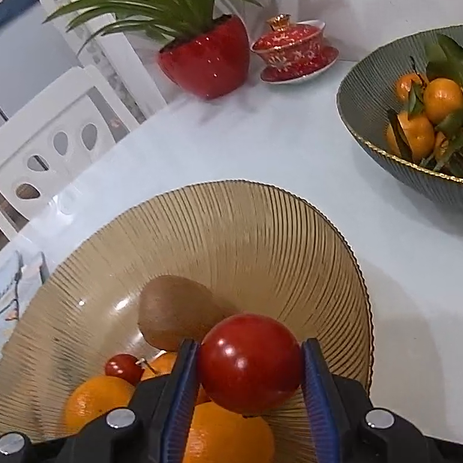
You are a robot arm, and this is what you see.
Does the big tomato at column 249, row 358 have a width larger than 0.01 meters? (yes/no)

yes

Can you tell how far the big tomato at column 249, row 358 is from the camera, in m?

0.105

